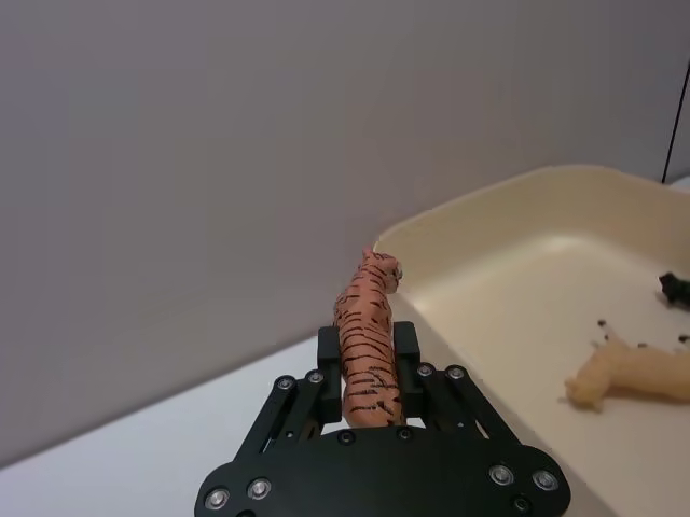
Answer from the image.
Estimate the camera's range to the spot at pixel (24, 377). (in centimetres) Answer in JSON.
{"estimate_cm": 28.4}
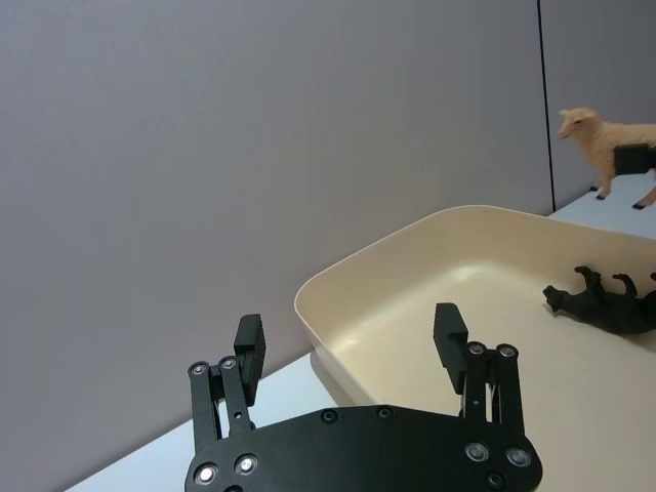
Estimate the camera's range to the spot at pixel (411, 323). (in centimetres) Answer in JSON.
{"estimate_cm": 41.4}
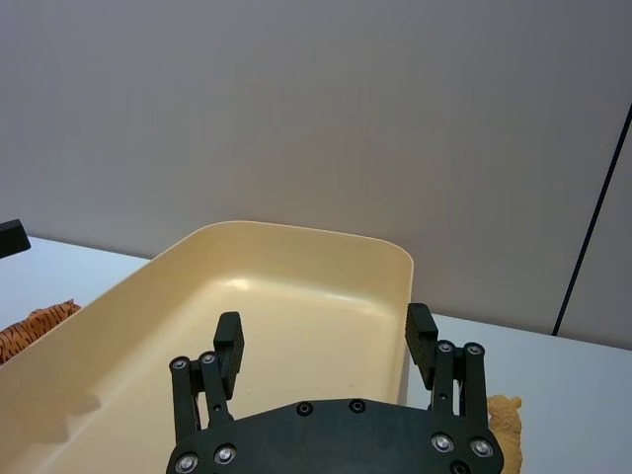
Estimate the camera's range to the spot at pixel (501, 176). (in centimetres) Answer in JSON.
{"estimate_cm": 36.9}
